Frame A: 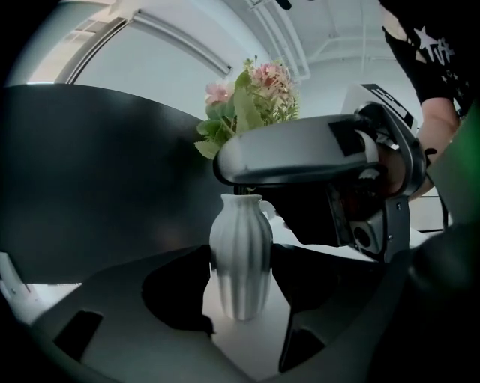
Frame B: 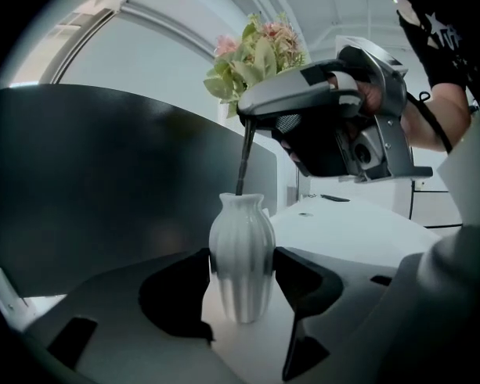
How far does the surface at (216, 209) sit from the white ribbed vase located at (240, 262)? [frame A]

The distance of the white ribbed vase located at (240, 262) from the surface at (216, 209) is about 14.2 centimeters.

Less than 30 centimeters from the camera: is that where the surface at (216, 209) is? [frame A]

yes

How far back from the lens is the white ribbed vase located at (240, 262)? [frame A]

The white ribbed vase located at (240, 262) is at a depth of 7.1 centimeters.

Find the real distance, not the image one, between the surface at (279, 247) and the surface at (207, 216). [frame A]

The distance of the surface at (279, 247) from the surface at (207, 216) is about 14.1 centimeters.

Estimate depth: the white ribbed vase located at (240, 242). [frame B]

The distance from the camera to the white ribbed vase located at (240, 242) comes out to 7.2 centimeters.

